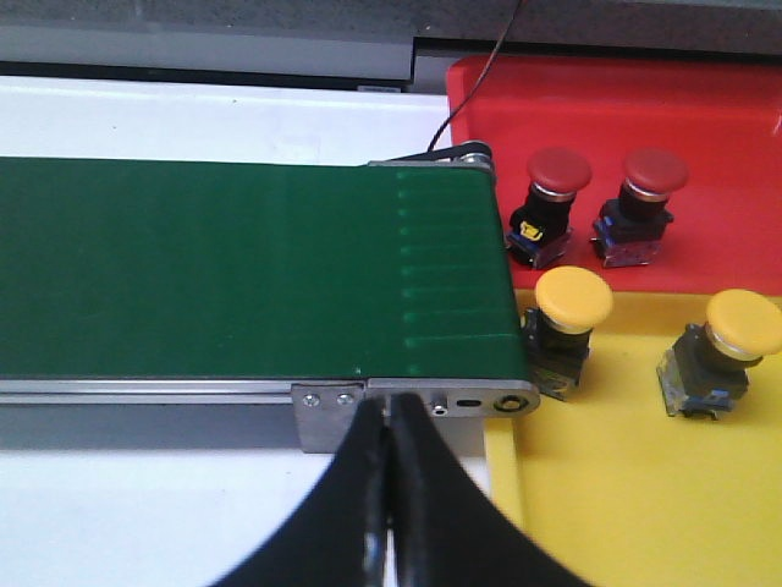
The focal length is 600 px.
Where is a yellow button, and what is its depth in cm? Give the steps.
Position in the image: (574, 296)
Endpoints: (549, 270), (597, 323)
Apparent span = sqrt((597 - 549)^2 + (323 - 270)^2) = 72 px
True span ≈ 3.5 cm
Depth = focal length * true span / apparent span = 600 * 3.5 / 72 = 29.2 cm
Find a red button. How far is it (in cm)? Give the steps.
Position in the image: (557, 170)
Endpoints: (528, 169), (590, 169)
Apparent span = 590 - 528 = 62 px
True span ≈ 3.6 cm
Depth = focal length * true span / apparent span = 600 * 3.6 / 62 = 34.8 cm
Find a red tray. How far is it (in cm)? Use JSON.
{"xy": [715, 113], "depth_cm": 52.9}
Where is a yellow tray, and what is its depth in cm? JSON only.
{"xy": [639, 495], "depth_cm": 31.1}
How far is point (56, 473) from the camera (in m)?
0.312
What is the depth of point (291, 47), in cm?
51.8
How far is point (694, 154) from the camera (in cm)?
49.6
